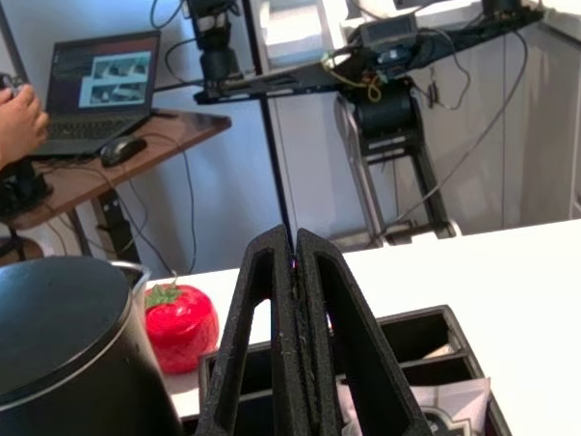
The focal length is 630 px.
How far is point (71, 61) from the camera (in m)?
1.577
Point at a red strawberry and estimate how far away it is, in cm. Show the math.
Pixel: (183, 324)
Edges: (176, 285), (189, 372)
Apparent span = √((189 − 176)² + (372 − 285)²) = 88 px
Actual span ≈ 7.6 cm
Distance = focal length × actual span / apparent span = 630 × 7.6 / 88 = 54.4 cm
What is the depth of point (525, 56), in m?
1.469
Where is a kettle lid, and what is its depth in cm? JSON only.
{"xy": [16, 329], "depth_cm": 28.2}
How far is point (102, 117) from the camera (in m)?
1.484
